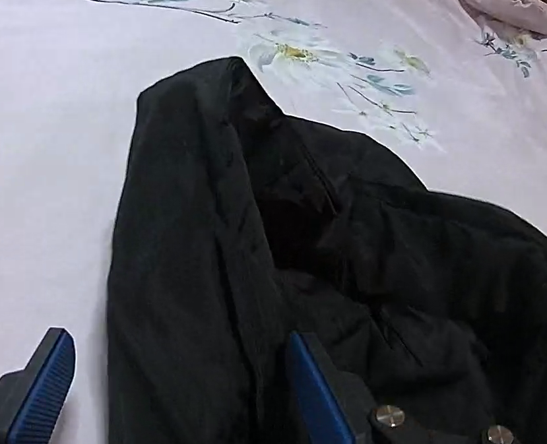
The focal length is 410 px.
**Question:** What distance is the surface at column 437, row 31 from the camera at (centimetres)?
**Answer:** 73.4 centimetres from the camera.

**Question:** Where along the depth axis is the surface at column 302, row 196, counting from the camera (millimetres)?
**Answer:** Close to 190 millimetres.

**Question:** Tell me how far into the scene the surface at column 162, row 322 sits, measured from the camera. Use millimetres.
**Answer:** Roughly 109 millimetres from the viewpoint.

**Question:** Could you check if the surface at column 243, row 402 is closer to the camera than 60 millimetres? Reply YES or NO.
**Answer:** NO

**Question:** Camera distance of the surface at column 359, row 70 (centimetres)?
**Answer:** Maybe 46.1 centimetres.

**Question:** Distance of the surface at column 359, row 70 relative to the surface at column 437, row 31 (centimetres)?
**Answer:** Roughly 42.6 centimetres.

